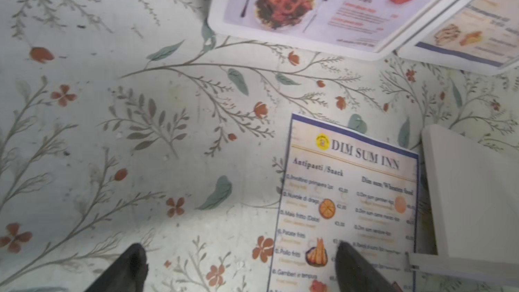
(1) Would the NumPy slice img[:, img.shape[1] // 2:] include the part of the blank white holder at <487, 216>?
Solution: yes
(2) In the picture, is moving to the blank white holder at <487, 216> from the centre a move away from or towards the left edge?
Solution: away from
